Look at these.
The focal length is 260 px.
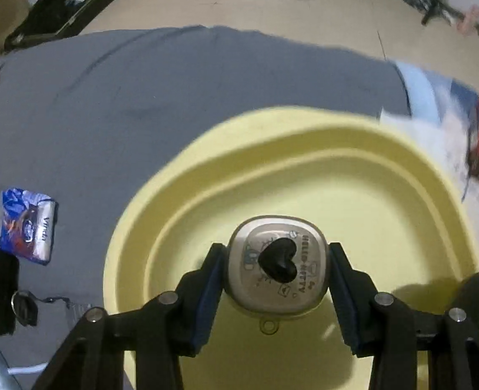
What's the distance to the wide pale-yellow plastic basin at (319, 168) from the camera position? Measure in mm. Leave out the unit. 162
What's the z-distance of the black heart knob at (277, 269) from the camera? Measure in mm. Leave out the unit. 94
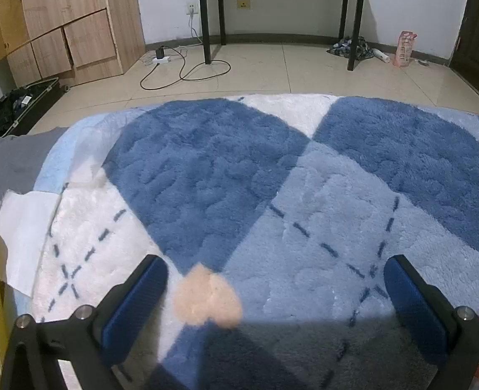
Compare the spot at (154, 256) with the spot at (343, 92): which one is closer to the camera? spot at (154, 256)
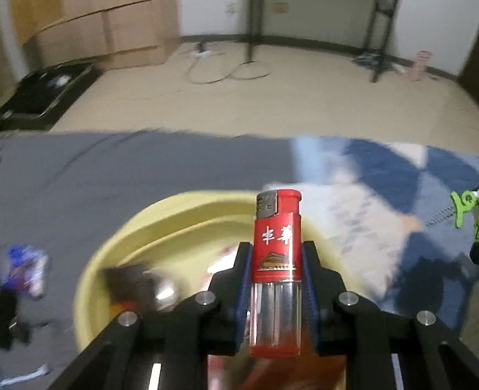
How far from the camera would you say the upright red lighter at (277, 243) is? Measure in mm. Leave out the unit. 113
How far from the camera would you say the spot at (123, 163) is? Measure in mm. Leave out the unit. 333
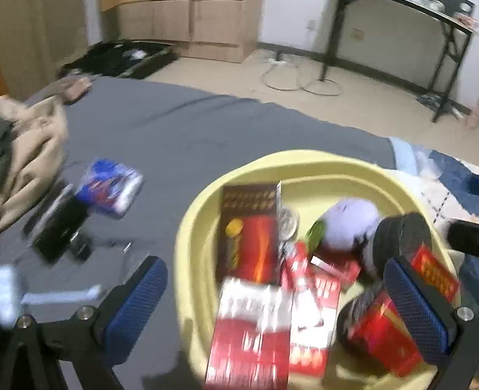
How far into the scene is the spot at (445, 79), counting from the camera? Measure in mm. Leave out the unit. 1406
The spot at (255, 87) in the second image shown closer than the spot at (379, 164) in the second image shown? no
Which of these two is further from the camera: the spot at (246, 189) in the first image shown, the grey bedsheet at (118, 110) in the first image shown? grey bedsheet at (118, 110) in the first image shown
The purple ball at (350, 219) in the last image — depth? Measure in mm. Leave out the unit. 193
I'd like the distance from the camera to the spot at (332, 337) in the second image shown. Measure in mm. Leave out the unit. 85
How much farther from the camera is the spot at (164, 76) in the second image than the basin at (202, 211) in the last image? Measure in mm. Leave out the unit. 1062
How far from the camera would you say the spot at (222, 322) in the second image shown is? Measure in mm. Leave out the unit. 94
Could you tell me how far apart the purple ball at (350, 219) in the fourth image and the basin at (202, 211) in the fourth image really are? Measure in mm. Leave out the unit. 132
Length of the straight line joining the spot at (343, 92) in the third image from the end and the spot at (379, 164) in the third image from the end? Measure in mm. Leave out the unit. 1164
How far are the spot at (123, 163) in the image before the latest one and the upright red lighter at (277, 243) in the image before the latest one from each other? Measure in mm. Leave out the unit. 292
